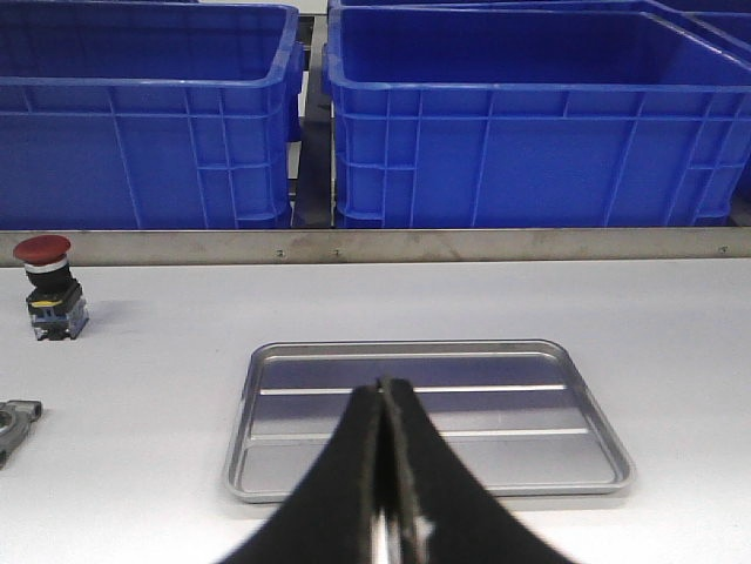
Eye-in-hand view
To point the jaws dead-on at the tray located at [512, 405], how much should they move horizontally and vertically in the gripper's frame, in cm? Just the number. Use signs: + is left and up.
-9.1, -15.5
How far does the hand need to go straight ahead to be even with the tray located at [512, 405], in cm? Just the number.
24.0
